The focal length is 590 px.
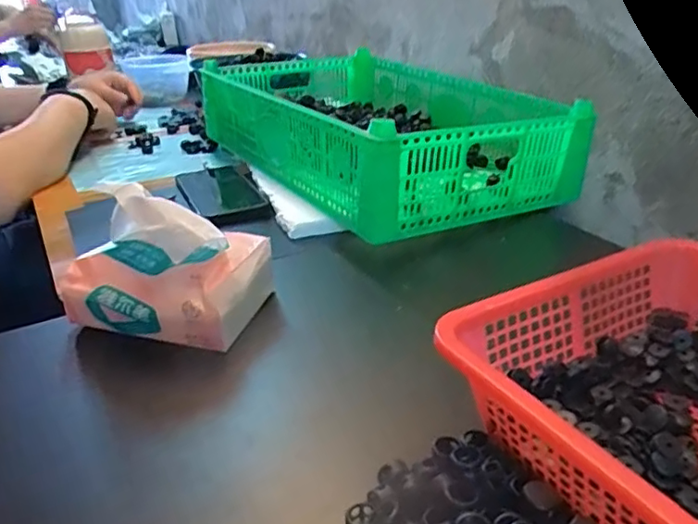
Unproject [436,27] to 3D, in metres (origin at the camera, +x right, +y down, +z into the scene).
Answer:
(0.135, -0.362, 0.908)

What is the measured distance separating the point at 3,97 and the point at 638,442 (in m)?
1.059

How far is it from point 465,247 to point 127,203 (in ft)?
1.045

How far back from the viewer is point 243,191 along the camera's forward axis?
0.817 metres

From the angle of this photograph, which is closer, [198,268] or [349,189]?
[198,268]

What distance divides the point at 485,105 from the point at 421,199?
0.847ft

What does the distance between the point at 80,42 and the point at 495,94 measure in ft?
2.516

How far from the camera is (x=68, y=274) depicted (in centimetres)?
43.9

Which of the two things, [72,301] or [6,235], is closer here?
[72,301]

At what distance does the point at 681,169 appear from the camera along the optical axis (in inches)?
24.33

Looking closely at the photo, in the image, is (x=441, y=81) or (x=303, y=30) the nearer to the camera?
(x=441, y=81)

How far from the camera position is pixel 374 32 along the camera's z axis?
1.043 meters

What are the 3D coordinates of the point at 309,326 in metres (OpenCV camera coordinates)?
(-0.030, 0.049, 0.446)

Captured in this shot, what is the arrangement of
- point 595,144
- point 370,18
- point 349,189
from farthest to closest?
1. point 370,18
2. point 595,144
3. point 349,189

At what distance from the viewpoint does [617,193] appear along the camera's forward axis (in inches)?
27.23

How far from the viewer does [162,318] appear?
41.8cm

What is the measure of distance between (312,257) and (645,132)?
0.394 m

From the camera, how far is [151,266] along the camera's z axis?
435mm

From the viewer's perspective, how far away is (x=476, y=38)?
0.835 meters

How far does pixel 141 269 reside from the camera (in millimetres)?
437

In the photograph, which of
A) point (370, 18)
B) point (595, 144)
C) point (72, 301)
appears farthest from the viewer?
point (370, 18)

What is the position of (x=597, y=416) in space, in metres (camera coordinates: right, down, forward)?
(0.141, 0.088, 0.335)

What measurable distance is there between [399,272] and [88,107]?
530mm
